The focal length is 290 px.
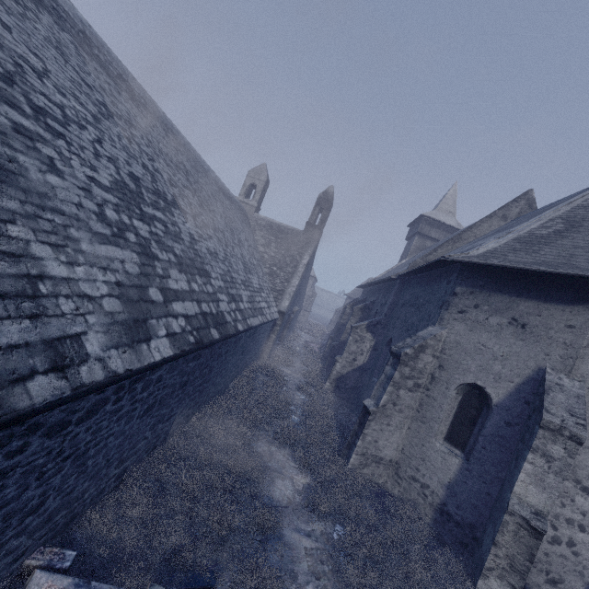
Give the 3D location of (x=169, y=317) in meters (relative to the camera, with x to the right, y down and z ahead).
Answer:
(-2.19, 0.40, 5.17)

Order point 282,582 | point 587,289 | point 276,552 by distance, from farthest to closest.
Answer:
point 587,289 > point 276,552 > point 282,582

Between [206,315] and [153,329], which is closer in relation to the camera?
[153,329]

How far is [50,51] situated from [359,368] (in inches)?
599

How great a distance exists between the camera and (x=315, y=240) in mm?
22203

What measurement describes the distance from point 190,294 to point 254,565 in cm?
493

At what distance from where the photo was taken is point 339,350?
19.7m

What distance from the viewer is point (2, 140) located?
3.48 metres

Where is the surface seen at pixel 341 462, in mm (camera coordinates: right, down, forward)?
(1402, 4968, 8711)

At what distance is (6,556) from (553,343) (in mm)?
10038

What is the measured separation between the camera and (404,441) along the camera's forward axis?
8.94 metres

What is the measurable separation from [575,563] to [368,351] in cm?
963

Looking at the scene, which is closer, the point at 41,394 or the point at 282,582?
the point at 41,394

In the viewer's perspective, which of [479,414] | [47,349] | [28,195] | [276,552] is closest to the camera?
[47,349]

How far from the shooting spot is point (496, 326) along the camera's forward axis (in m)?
7.96

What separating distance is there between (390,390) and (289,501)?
13.1 feet

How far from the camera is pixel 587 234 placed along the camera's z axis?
766cm

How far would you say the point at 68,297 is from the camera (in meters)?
3.28

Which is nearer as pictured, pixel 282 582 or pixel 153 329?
pixel 153 329

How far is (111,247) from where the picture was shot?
4.49 metres

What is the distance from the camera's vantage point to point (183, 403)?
684 centimetres

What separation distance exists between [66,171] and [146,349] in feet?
9.48

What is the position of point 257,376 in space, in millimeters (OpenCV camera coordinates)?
(-1799, 3975, 14211)
